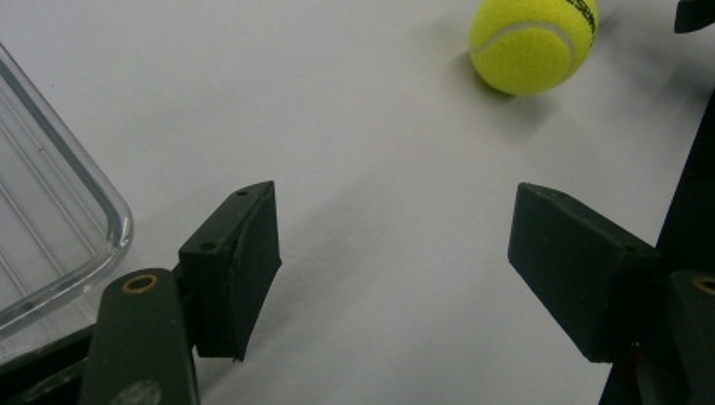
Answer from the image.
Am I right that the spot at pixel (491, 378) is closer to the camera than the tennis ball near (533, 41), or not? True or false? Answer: true
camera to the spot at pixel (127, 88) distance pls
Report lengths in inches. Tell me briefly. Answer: Approximately 6.2 in.
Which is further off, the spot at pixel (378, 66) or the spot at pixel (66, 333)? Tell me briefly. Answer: That would be the spot at pixel (378, 66).
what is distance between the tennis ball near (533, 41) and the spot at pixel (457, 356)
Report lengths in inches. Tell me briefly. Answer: About 6.2 in, straight-line.
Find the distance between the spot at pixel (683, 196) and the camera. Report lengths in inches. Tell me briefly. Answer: It's roughly 9.5 in from the lens.
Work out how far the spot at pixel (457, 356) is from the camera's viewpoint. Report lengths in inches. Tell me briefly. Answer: It's about 5.8 in away.
